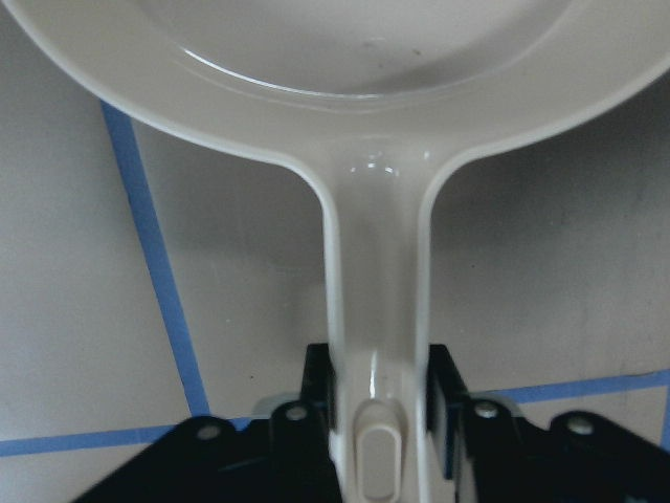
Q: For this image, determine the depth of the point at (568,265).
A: 8.5 inches
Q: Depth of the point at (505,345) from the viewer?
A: 9.1 inches
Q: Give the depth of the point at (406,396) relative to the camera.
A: 6.2 inches
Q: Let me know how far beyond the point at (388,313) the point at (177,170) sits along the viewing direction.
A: 1.5 inches
